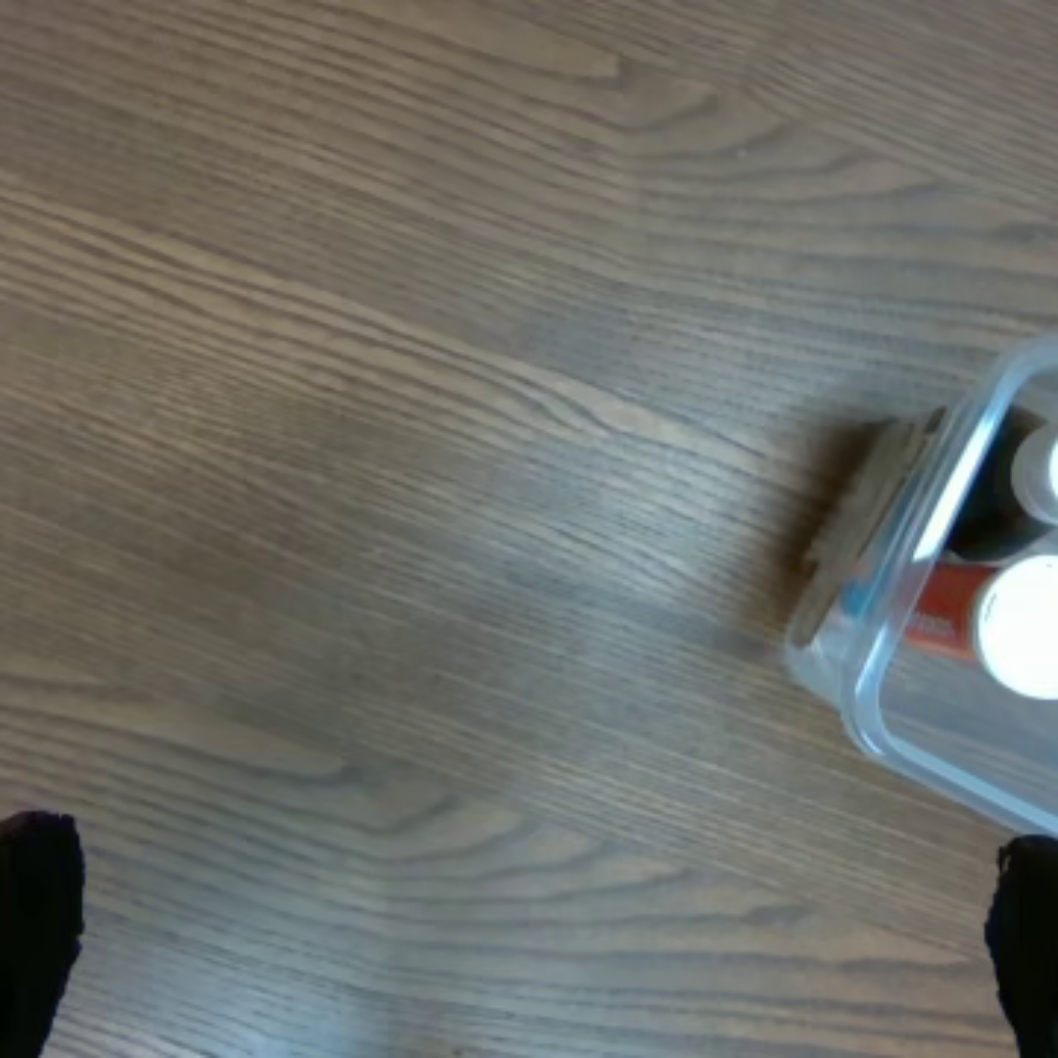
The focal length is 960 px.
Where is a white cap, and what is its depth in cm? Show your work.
Location: (1047, 630)
Edges: (1046, 556), (1046, 697)
Apparent span = 697 - 556 = 141 px
Physical span ≈ 3.6 cm
Depth = focal length * physical span / apparent span = 960 * 3.6 / 141 = 24.5 cm
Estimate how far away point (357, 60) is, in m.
0.354
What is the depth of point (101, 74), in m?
0.348
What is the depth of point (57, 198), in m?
0.347
